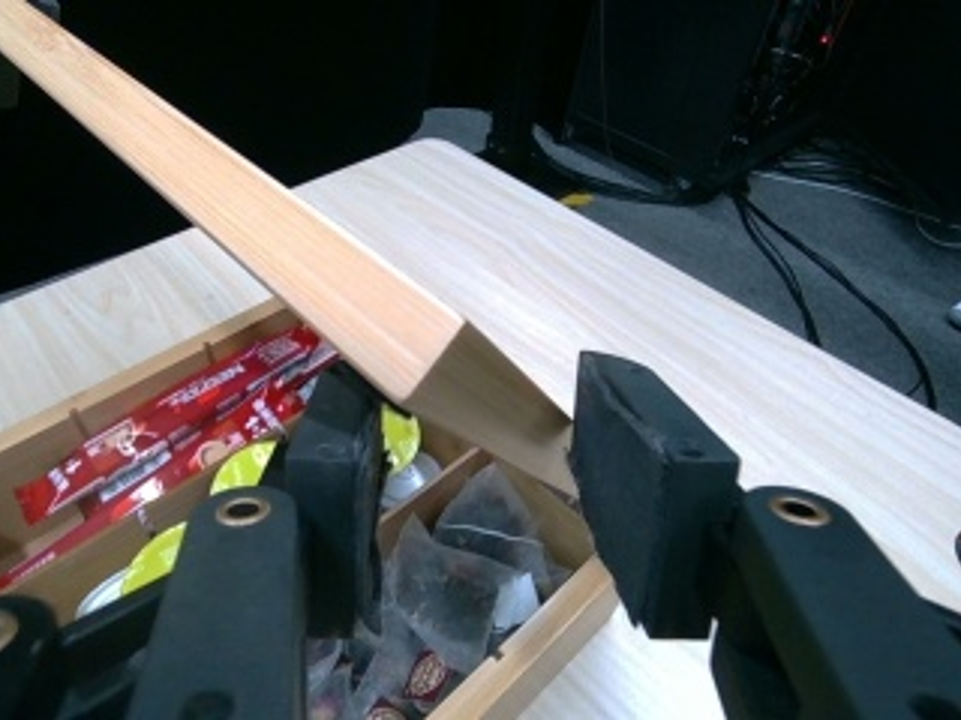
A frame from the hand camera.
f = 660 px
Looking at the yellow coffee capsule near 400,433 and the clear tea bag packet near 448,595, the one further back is the yellow coffee capsule.
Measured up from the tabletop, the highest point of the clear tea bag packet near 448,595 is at 8.0 cm.
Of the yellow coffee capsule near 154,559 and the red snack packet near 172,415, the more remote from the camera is the red snack packet.
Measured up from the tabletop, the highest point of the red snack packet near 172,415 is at 8.2 cm.
